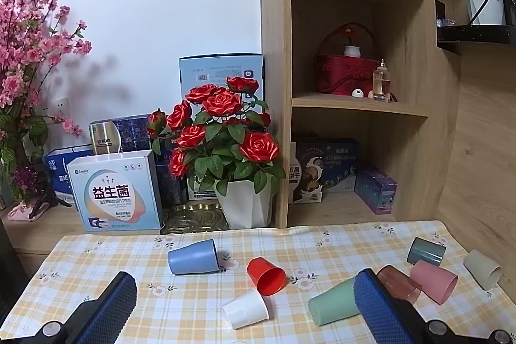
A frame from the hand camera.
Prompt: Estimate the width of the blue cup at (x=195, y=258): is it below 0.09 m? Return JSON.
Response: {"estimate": true}

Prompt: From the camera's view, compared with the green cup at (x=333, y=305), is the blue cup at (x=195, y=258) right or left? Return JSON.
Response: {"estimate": "left"}

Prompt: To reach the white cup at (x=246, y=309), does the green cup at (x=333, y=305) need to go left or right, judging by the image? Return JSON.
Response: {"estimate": "left"}

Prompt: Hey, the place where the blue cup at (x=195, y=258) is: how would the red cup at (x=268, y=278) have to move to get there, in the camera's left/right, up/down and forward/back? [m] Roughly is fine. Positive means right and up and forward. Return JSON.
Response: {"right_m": -0.15, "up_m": 0.04, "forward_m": 0.01}

